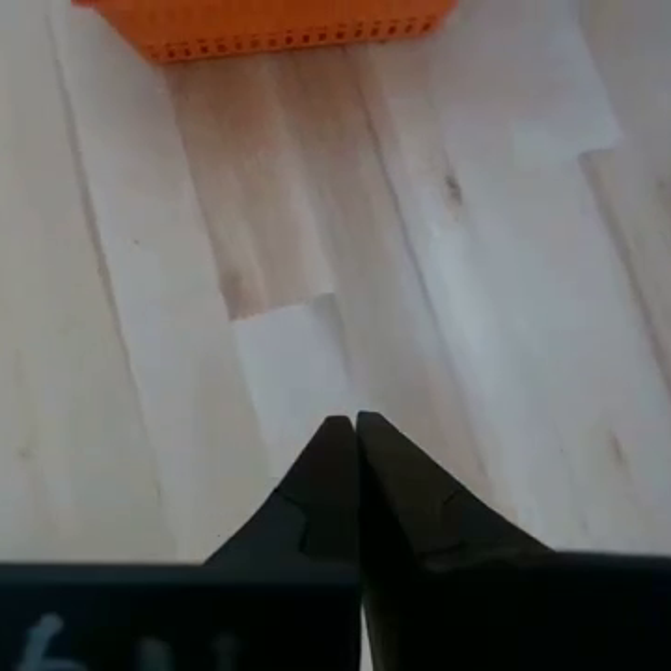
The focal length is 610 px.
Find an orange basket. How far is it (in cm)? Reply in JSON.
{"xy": [178, 28], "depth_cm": 22.9}
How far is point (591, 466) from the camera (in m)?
0.226
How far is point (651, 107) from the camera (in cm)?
24.6
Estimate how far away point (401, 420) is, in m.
0.232
